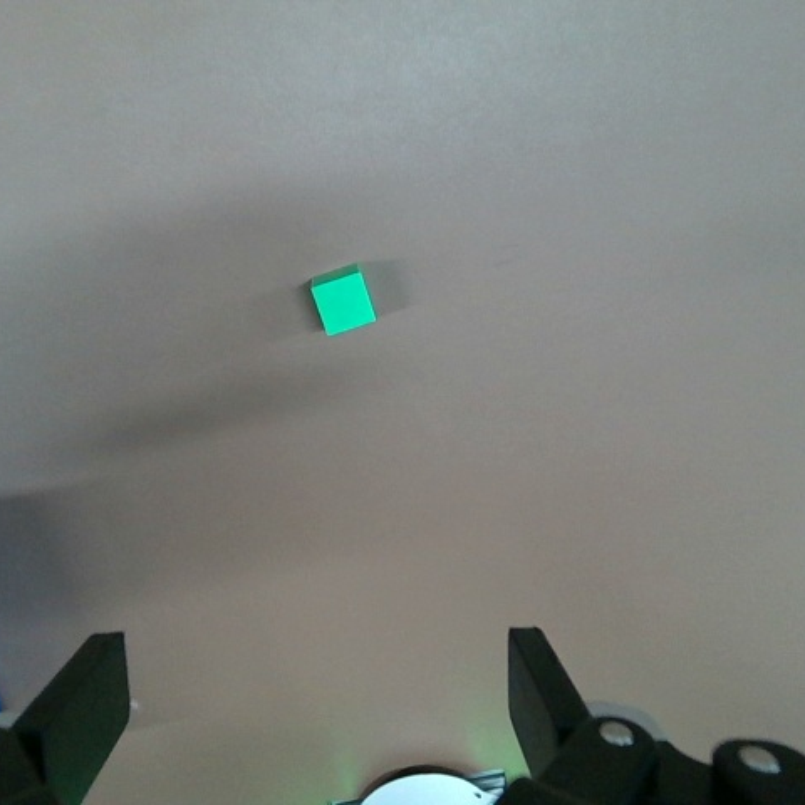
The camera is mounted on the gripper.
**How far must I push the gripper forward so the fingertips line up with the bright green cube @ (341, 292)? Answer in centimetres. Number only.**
28.0

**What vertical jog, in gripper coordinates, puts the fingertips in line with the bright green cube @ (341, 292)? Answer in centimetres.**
10.2 up

